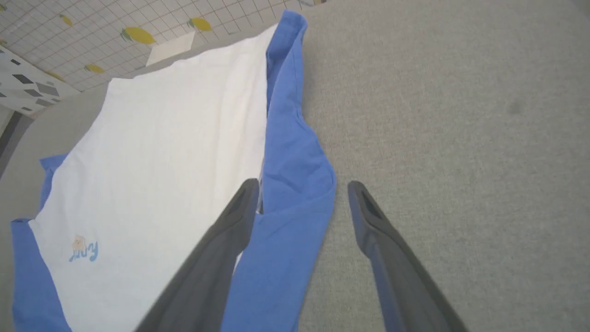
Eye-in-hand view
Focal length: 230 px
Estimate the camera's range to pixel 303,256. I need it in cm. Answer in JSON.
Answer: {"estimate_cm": 19.6}
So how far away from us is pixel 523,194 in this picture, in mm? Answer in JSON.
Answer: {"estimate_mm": 176}
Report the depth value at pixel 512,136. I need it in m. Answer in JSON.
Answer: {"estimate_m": 0.194}
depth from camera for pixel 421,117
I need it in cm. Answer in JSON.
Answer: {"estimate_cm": 21.7}
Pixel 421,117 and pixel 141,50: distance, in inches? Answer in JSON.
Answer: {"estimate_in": 44.9}
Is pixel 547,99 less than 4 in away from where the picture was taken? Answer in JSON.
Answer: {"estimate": false}
